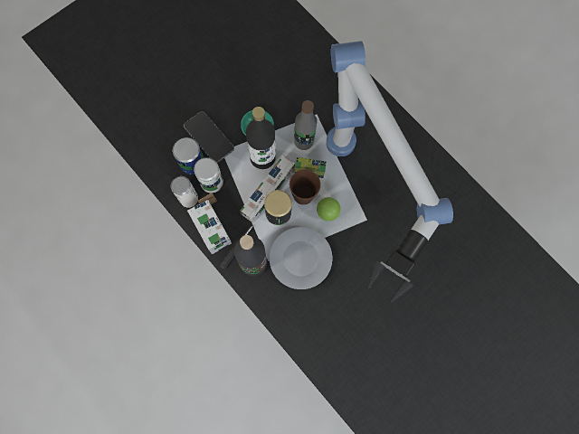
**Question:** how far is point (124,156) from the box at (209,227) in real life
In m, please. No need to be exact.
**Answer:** 0.4

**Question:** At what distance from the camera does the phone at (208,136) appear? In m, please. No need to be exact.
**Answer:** 1.5

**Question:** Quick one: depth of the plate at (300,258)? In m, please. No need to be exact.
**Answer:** 1.5

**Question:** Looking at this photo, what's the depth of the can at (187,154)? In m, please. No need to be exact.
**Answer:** 1.4

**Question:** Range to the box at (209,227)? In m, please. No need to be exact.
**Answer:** 1.4

